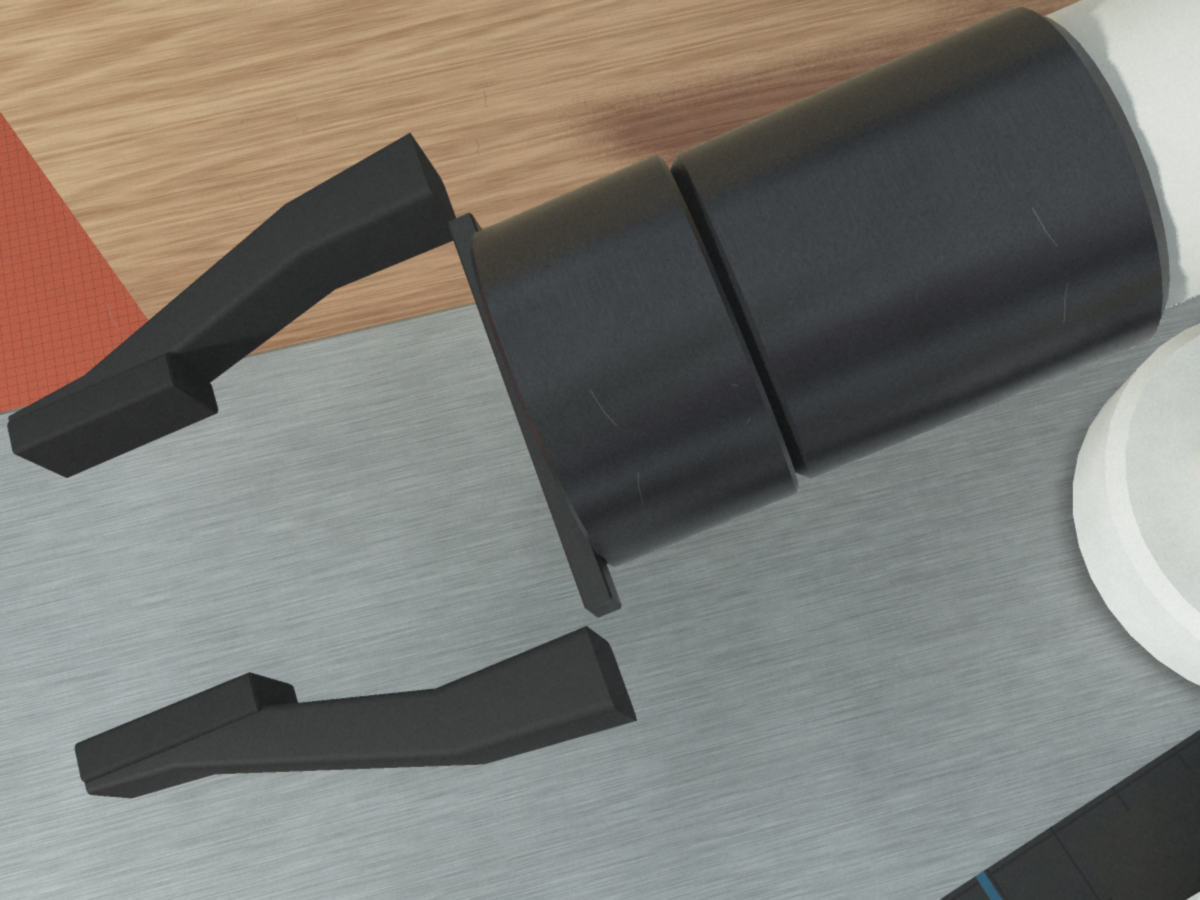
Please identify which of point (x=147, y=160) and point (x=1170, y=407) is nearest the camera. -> In the depth comparison of point (x=147, y=160) and point (x=1170, y=407), the closer one is point (x=1170, y=407).
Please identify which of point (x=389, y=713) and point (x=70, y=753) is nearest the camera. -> In the depth comparison of point (x=389, y=713) and point (x=70, y=753), the closer one is point (x=389, y=713).
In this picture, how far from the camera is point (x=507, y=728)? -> Seen from the camera, point (x=507, y=728) lies at a depth of 0.257 m.
